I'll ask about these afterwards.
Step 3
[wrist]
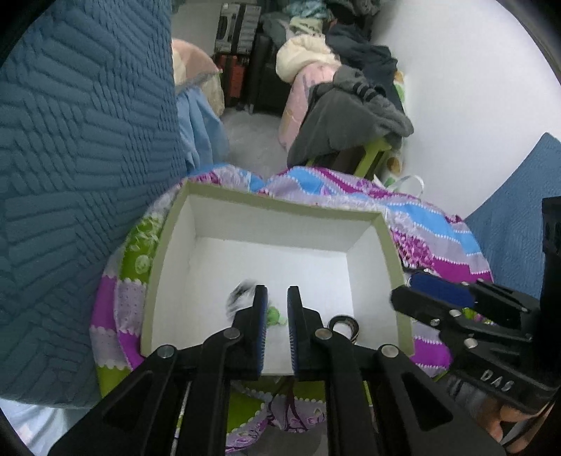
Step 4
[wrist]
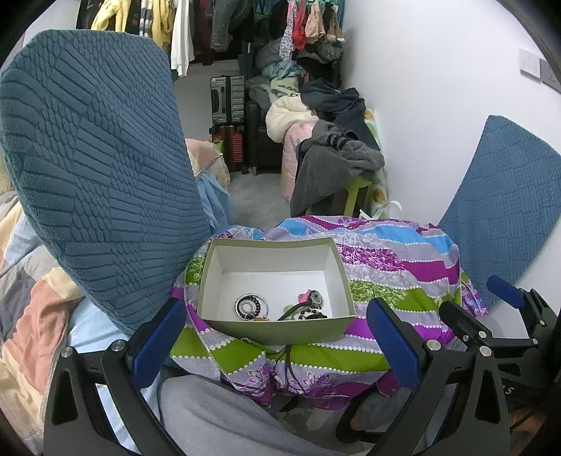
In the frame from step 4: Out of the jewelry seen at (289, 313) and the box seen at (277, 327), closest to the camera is the box.
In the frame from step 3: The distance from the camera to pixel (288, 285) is 293 millimetres.
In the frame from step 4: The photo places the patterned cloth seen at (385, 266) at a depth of 513 millimetres.
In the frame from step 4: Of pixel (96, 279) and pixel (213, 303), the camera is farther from pixel (213, 303).
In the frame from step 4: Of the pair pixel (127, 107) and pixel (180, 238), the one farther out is pixel (180, 238).
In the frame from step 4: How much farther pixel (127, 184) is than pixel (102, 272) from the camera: 59 millimetres.
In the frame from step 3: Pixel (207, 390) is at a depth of 50 millimetres.
